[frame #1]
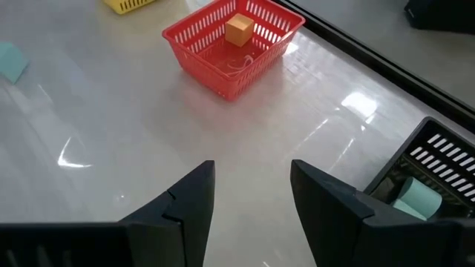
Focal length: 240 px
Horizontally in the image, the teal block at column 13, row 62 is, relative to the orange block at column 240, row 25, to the left.
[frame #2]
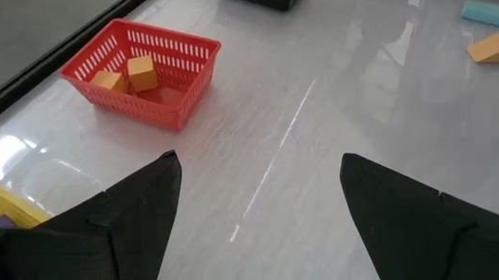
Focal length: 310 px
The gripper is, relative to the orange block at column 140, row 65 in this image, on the right.
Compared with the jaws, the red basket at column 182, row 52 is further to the left in the image.
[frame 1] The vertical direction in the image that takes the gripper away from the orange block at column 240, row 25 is down.
